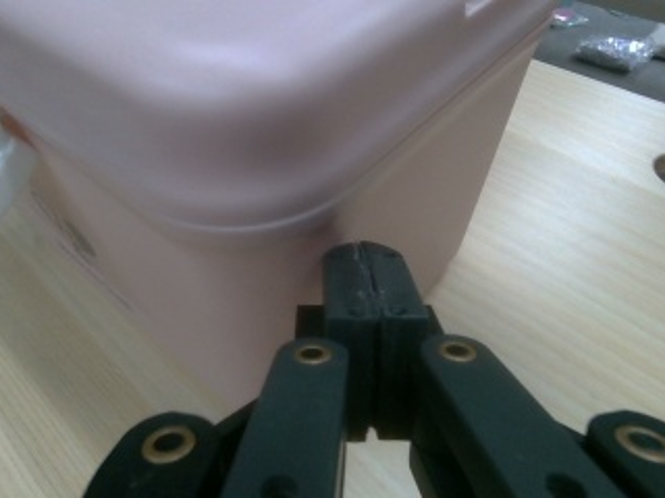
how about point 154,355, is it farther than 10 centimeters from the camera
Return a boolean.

True

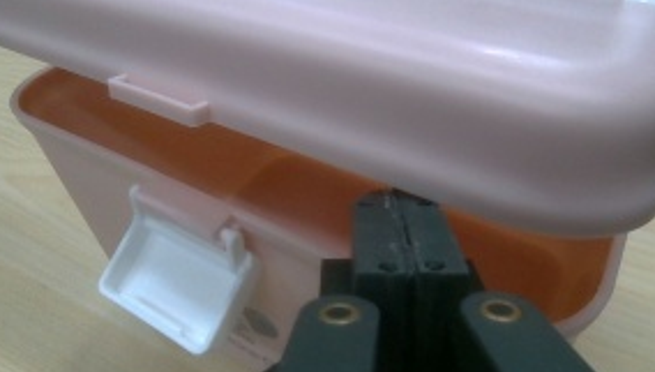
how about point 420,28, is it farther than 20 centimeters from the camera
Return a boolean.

False

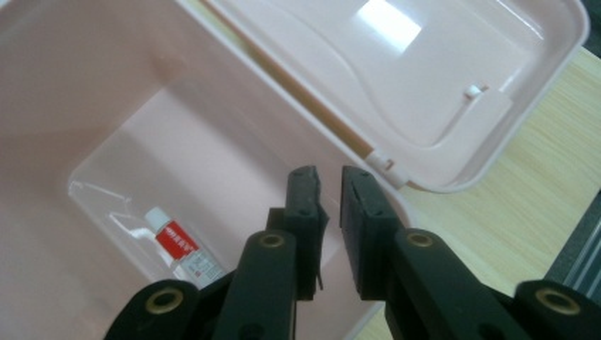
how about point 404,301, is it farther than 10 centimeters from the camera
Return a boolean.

False

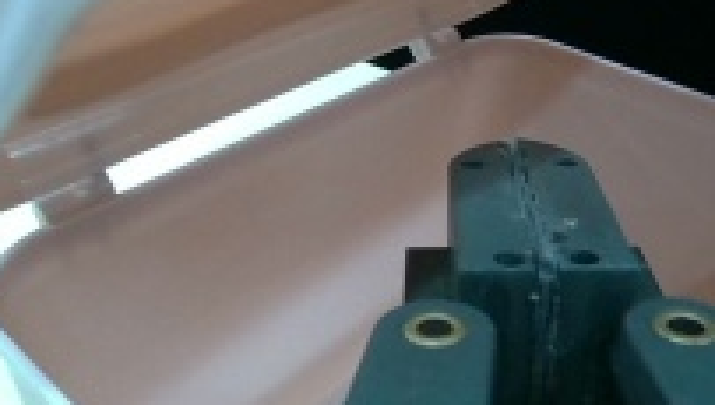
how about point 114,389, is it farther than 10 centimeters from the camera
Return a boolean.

True

